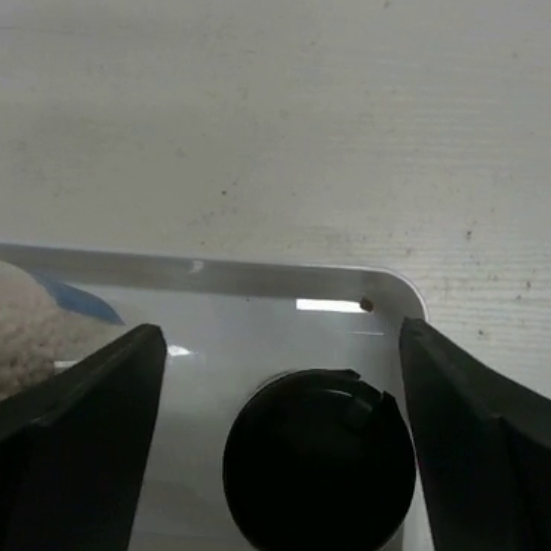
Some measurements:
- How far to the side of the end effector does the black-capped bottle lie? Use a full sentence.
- The TCP must translate sideways to align with the black-capped bottle, by 0.009m to the right.
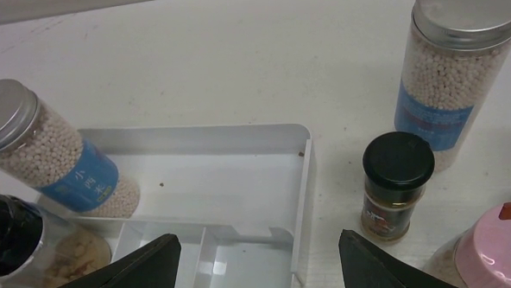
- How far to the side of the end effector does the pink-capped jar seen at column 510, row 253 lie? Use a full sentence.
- The TCP must translate sideways to align with the pink-capped jar seen at column 510, row 253, by 0.121m to the right.
